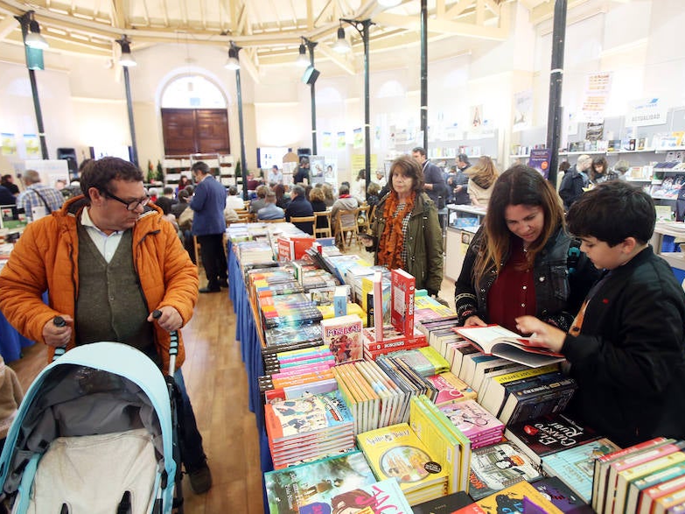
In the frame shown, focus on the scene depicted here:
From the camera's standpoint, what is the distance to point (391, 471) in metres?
1.20

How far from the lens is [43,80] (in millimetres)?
14863

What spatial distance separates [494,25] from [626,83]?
485cm

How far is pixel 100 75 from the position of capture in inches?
641

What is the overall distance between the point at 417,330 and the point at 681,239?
3.68m

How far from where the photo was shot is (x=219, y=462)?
2.84 metres

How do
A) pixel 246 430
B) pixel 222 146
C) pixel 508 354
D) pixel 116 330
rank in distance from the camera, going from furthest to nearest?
1. pixel 222 146
2. pixel 246 430
3. pixel 116 330
4. pixel 508 354

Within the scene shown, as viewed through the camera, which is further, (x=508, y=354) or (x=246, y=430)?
(x=246, y=430)

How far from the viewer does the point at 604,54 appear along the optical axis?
10031 millimetres

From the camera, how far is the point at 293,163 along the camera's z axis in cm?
1529

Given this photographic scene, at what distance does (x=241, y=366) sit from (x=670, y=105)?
10184 millimetres

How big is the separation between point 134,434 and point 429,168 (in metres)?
6.26

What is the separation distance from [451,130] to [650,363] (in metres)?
13.5

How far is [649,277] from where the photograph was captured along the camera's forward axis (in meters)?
1.22

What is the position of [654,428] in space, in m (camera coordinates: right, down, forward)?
(0.98, 0.54, 1.25)

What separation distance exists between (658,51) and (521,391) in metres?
11.0

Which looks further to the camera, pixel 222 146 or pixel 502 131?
pixel 222 146

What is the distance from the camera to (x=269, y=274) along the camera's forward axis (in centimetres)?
327

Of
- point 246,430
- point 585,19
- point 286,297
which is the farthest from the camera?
point 585,19

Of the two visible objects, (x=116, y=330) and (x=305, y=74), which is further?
(x=305, y=74)

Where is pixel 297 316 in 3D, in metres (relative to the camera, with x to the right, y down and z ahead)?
(-0.25, 0.33, 2.33)

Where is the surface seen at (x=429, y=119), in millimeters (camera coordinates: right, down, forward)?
(3137, -4951, 14721)

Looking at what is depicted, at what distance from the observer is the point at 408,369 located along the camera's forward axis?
160cm
